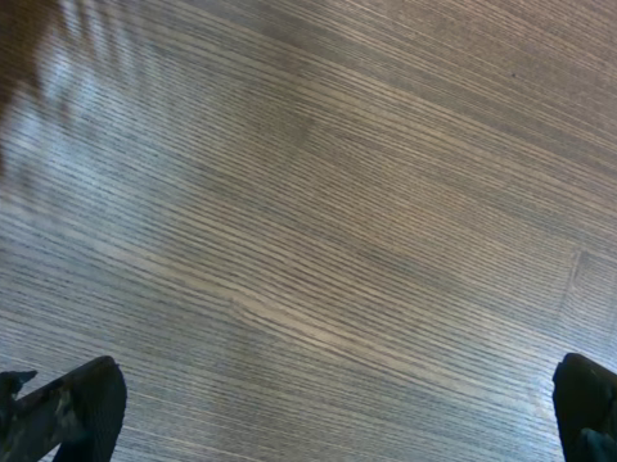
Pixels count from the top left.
depth to the spot at x=356, y=76 = 21.1 centimeters
measured depth of the spot at x=226, y=225 = 19.7 centimeters
depth of the spot at x=568, y=54 = 22.8 centimeters
distance the spot at x=356, y=76 to the spot at x=568, y=54 = 12.9 centimeters
